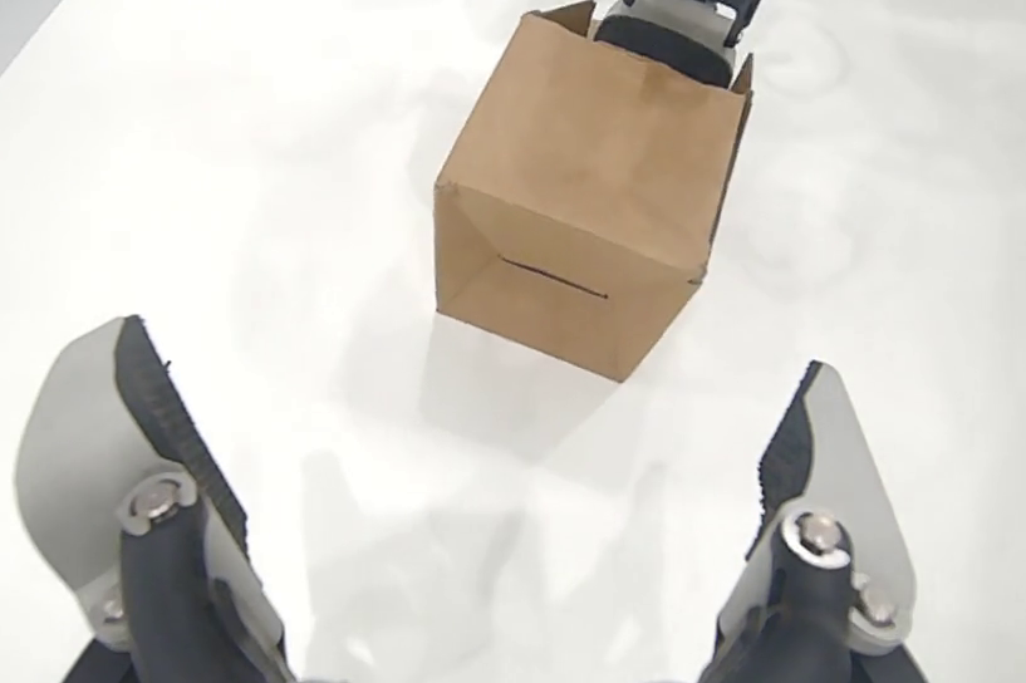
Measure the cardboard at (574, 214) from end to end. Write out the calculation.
Actual span ≈ 10.9 cm
Edges: (526, 344), (635, 55)
Span in the image = √((635 − 526)² + (344 − 55)²) = 309 px
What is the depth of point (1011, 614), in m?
0.217
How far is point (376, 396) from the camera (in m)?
0.225
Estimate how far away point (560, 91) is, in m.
0.194
